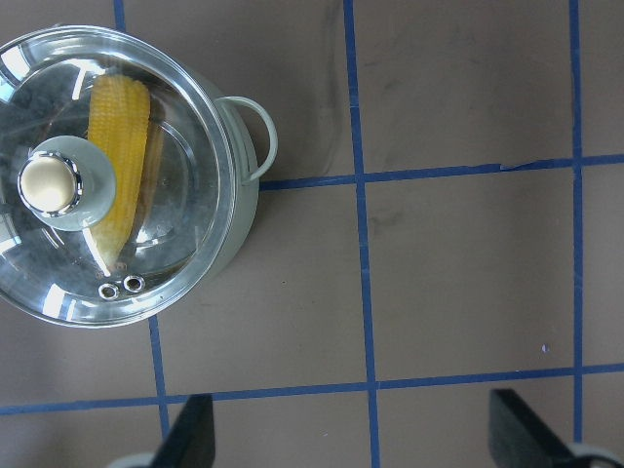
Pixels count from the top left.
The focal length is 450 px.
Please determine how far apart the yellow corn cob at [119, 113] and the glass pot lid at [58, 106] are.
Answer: 5.7 centimeters
